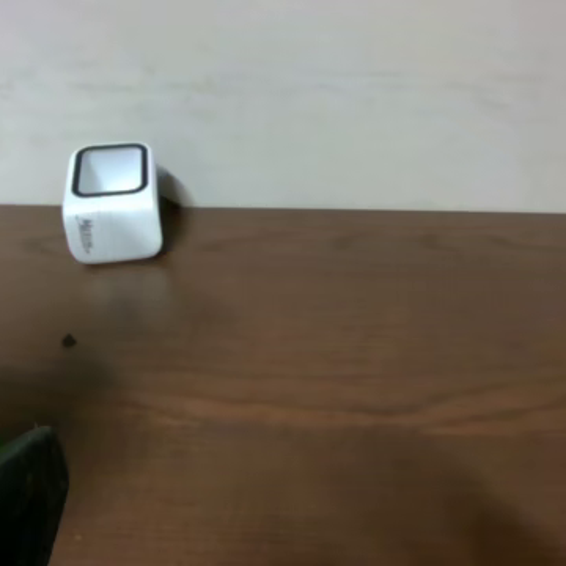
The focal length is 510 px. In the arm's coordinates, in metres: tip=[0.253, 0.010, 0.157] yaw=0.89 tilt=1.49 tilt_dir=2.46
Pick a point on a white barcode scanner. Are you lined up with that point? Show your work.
White barcode scanner: pixel (109, 202)
Spot straight below the gripper: below the picture
Offset right in the picture ≈ -0.191 m
Offset up in the picture ≈ 0.378 m
Picture right, in the arm's axes = (cos(yaw), sin(yaw)) = (cos(0.89), sin(0.89)) = (0.629, 0.777)
Picture up, in the arm's axes = (-sin(yaw), cos(yaw)) = (-0.777, 0.629)
Move = offset right · picture right + offset up · picture up = -0.191 · (0.629, 0.777) + 0.378 · (-0.777, 0.629) = (-0.414, 0.089) m
Goal = tip + move = (0.253, 0.010) + (-0.414, 0.089) = (-0.161, 0.099) m
Distance to move = √((-0.414)² + 0.089²) = 0.423 m
Lined up (within 0.02 m)? 0.423 ≥ 0.02, so no
